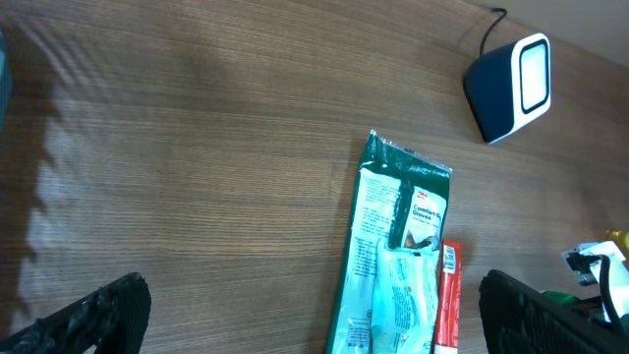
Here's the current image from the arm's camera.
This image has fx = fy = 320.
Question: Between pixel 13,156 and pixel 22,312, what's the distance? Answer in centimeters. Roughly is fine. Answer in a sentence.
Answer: Measured in 3D, the distance from pixel 13,156 to pixel 22,312 is 12 cm.

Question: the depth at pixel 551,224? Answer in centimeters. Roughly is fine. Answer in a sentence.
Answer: Pixel 551,224 appears at a camera distance of 50 cm.

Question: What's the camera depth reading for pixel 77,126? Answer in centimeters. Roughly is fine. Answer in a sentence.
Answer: The depth at pixel 77,126 is 26 cm.

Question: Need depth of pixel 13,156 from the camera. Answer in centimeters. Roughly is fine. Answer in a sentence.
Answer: The range from the camera to pixel 13,156 is 24 cm.

